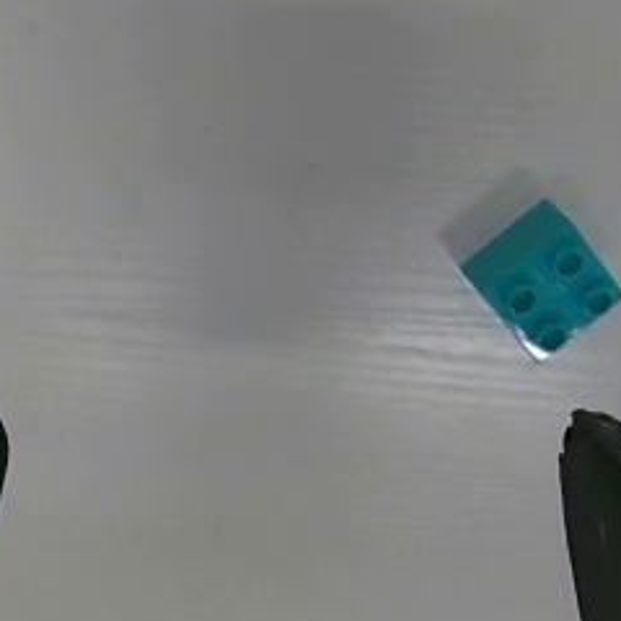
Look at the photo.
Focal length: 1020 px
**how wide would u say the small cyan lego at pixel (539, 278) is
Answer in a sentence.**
The small cyan lego at pixel (539, 278) measures 3.1 centimetres across.

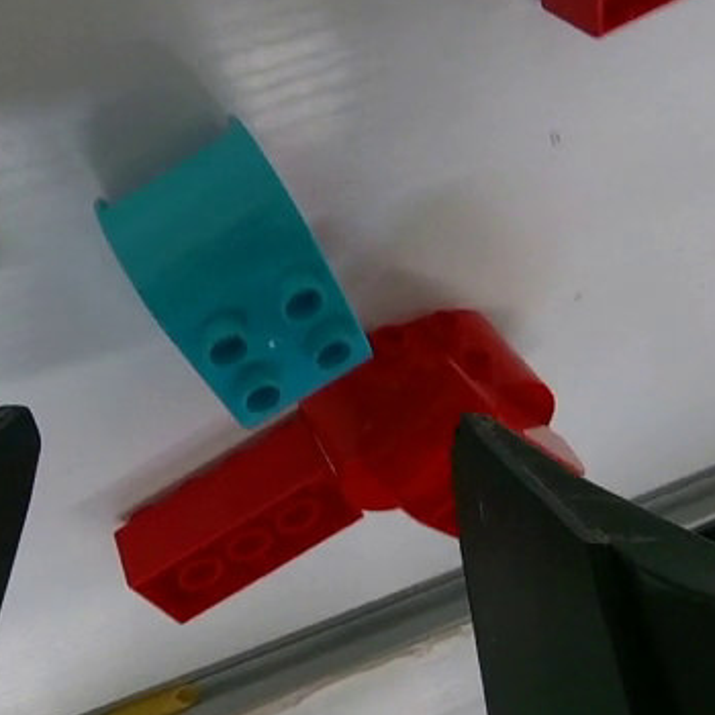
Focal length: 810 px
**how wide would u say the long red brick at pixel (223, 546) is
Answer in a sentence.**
The long red brick at pixel (223, 546) measures 3.7 centimetres across.

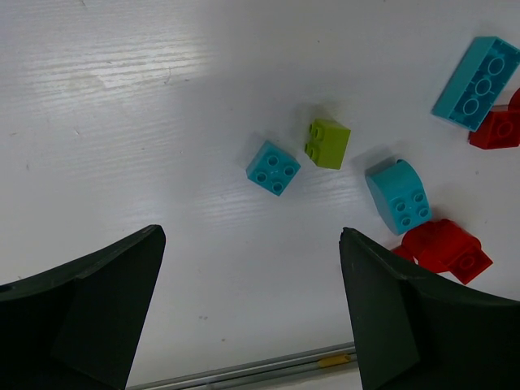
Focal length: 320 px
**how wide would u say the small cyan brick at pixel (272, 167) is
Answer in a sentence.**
The small cyan brick at pixel (272, 167) measures 3.5 centimetres across.

